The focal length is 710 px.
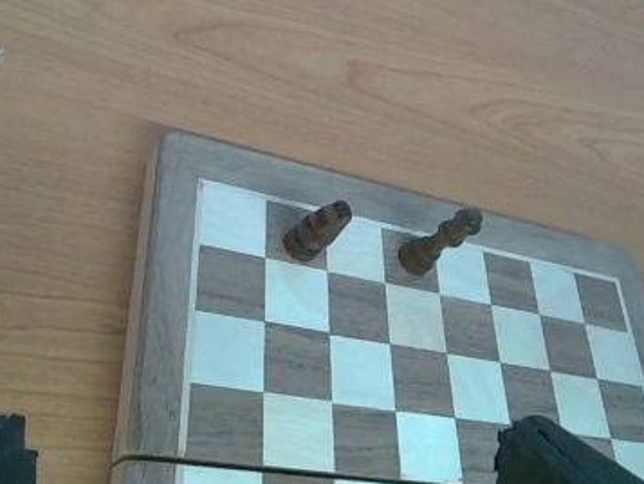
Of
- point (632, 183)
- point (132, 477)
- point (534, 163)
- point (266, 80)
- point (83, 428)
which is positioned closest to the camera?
point (132, 477)

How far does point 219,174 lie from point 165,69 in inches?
3.17

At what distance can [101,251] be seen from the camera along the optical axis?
303 mm

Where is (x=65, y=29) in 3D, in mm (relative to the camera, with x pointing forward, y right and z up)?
(343, -130, 108)

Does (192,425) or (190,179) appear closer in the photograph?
(192,425)

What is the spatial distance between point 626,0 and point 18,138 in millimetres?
539

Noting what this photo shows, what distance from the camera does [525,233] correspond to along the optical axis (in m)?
0.40

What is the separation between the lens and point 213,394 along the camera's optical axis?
0.27 meters

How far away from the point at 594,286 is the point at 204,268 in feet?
0.75

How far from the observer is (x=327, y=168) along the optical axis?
38.4 centimetres

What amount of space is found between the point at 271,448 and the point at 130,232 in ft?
0.37

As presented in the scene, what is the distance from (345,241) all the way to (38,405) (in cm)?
15.3

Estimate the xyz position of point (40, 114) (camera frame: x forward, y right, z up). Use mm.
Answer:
(316, -131, 59)

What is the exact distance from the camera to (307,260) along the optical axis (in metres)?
0.32

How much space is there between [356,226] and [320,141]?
69 mm

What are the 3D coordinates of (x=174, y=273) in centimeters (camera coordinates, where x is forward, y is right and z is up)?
(28.8, -6.1, -1.3)

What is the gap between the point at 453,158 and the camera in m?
0.43

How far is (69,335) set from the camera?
28.1 cm

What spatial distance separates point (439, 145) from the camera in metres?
0.43

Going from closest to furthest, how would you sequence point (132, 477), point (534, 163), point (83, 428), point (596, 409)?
1. point (132, 477)
2. point (83, 428)
3. point (596, 409)
4. point (534, 163)

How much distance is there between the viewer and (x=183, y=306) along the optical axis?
283 mm

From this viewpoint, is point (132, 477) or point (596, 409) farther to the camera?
point (596, 409)

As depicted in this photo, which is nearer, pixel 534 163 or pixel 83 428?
pixel 83 428
